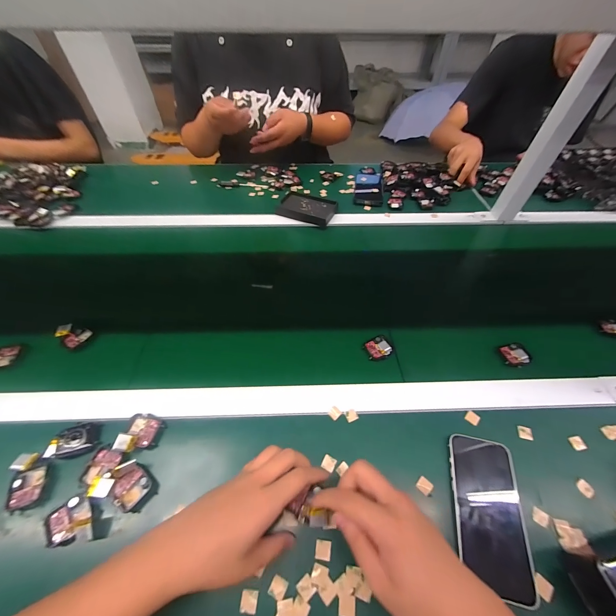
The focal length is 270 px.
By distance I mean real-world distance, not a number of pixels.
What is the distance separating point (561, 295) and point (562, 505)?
466 mm

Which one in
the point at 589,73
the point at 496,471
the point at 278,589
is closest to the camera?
the point at 278,589

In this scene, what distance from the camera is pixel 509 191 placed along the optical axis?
0.630 metres

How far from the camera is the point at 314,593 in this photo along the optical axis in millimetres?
265

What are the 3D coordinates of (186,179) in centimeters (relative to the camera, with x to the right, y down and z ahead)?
(-35.3, -37.5, 77.7)

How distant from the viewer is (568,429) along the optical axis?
363 millimetres

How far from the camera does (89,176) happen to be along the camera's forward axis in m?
0.736

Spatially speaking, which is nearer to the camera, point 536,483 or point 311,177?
point 536,483

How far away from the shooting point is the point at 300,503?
0.991 feet

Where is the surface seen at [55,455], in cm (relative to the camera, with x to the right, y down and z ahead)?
(-30.8, 18.0, 32.5)

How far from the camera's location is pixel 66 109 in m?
0.928

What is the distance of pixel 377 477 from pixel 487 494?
155 mm

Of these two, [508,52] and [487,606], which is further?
[508,52]

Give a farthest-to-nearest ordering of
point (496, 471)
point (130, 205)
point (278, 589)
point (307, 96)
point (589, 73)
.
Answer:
point (307, 96)
point (130, 205)
point (589, 73)
point (496, 471)
point (278, 589)

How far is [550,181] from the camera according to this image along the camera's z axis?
2.527ft

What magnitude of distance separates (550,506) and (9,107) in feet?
5.085

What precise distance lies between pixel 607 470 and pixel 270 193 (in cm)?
81.9

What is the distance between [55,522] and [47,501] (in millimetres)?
35

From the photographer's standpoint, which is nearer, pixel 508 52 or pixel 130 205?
pixel 130 205

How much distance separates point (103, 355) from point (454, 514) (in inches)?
22.11

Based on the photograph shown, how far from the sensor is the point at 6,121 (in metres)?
0.843

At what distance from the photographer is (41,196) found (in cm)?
66.1

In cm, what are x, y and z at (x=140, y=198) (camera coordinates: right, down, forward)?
(-45.6, -29.8, 72.7)
